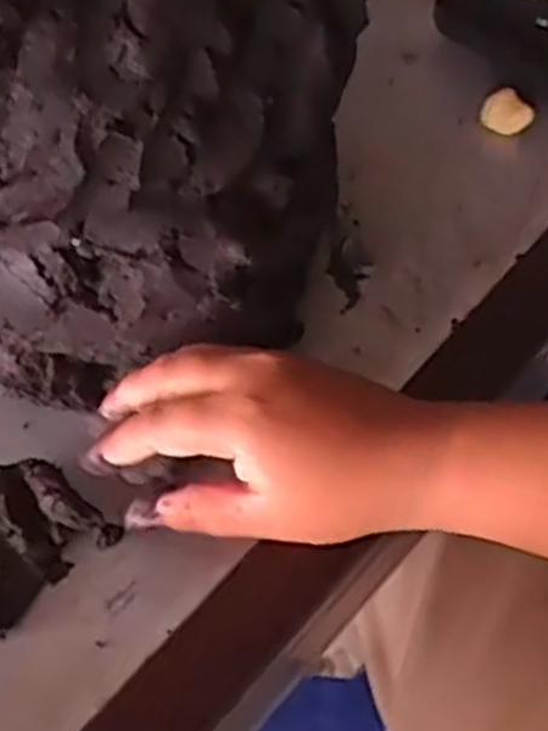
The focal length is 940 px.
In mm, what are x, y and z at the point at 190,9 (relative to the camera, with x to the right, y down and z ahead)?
(-31, -132, 350)

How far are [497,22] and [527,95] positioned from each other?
0.052 m

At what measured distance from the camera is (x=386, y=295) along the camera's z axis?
0.504 meters

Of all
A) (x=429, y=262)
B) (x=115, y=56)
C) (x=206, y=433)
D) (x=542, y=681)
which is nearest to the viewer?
(x=115, y=56)

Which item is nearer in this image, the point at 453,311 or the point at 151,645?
the point at 151,645

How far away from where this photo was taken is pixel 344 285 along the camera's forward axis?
0.503 metres

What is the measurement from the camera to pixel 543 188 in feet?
1.751

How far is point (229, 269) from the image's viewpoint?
0.421 metres

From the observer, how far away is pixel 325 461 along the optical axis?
1.261 feet

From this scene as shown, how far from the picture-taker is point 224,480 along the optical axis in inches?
16.29

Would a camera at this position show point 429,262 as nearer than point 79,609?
No

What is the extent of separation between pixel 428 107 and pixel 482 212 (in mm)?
95

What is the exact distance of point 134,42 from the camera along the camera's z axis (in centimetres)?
34.2

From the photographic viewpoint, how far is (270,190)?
1.412 ft

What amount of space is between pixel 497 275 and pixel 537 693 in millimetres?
209

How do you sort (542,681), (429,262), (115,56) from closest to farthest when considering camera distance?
(115,56)
(542,681)
(429,262)

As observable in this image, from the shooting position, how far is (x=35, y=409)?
1.525 feet

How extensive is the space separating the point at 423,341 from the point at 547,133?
15.0 cm

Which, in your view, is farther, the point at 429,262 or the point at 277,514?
the point at 429,262

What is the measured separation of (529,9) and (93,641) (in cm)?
43.8

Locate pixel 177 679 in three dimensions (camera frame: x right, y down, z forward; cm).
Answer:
(-4.2, 13.6, 40.6)

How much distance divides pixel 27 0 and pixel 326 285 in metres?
0.225

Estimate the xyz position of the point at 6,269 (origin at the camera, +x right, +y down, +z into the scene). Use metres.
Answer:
(-0.120, -0.043, 0.415)
